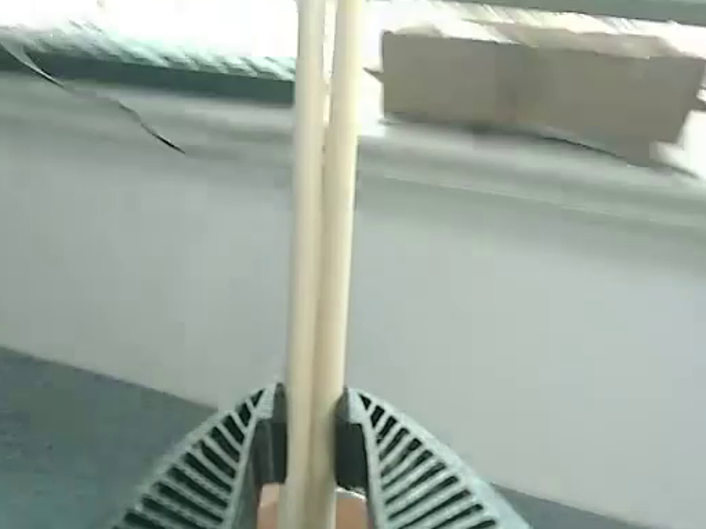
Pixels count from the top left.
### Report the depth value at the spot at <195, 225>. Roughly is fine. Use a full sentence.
The z-distance from the camera to the spot at <195, 225> is 19 inches.

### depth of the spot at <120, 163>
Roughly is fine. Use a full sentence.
From where the picture was taken, the spot at <120, 163> is about 19 inches away.

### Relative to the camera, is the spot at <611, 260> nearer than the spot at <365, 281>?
Yes

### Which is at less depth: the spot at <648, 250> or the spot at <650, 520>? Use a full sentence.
Checking the spot at <648, 250> against the spot at <650, 520>, the one with less depth is the spot at <648, 250>.

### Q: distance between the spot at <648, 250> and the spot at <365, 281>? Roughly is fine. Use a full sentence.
The straight-line distance between the spot at <648, 250> and the spot at <365, 281> is 7 inches.

